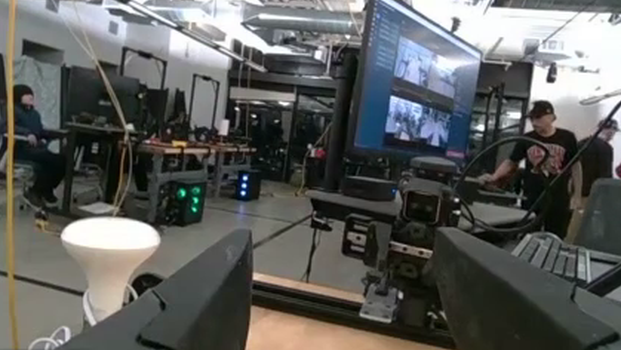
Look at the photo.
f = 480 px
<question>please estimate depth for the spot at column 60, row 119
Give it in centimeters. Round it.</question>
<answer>Approximately 455 cm.</answer>
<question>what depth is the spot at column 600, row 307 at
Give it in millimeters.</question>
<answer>69 mm from the camera.</answer>
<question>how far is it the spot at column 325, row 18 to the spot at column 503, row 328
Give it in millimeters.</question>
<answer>Straight line: 5826 mm.</answer>
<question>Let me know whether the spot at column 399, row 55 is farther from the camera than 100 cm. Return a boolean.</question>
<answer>true</answer>
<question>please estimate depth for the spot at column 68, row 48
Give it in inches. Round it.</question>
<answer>That's 224 in.</answer>
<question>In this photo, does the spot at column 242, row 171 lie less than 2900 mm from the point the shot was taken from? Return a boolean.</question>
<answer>false</answer>
